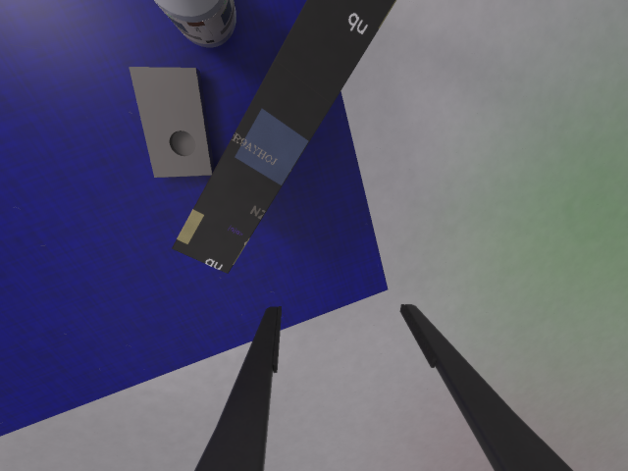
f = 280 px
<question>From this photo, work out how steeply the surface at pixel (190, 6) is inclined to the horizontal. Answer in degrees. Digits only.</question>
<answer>55</answer>
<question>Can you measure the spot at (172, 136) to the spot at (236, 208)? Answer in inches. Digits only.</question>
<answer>7.3</answer>
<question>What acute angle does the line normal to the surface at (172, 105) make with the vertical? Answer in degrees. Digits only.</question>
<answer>0</answer>
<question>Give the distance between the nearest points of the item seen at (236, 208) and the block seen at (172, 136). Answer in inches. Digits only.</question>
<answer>0.3</answer>
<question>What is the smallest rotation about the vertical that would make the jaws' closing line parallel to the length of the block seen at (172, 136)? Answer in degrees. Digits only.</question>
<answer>88</answer>
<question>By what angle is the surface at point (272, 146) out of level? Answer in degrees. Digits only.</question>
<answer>0</answer>
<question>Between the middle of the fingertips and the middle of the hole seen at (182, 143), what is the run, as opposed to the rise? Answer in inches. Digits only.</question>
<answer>5.4</answer>
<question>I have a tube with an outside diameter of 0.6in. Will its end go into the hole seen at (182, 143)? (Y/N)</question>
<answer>Y.</answer>
